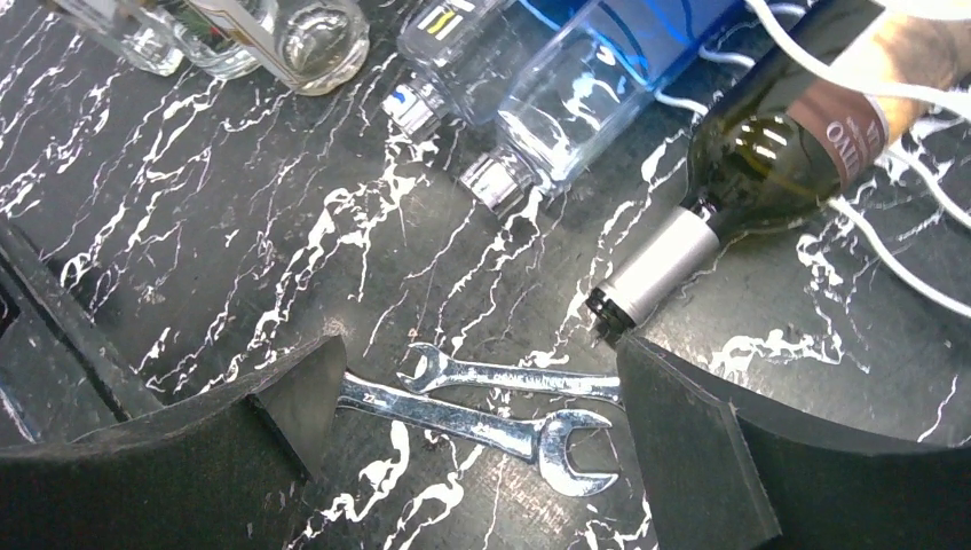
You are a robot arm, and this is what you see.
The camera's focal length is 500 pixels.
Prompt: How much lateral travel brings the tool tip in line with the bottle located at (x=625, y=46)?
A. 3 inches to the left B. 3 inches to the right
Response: B.

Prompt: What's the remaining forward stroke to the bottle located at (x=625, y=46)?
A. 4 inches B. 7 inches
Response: B.

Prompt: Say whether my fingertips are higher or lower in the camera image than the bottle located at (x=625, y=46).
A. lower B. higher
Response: A.

